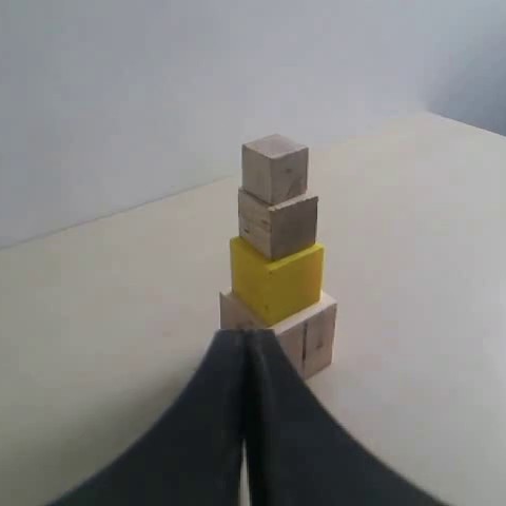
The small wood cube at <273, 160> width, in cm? 5.2 cm
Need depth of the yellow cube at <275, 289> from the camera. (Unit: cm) 43.4 cm
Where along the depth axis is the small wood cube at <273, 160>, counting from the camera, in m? 0.393 m
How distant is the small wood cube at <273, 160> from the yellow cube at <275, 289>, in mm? 110 mm
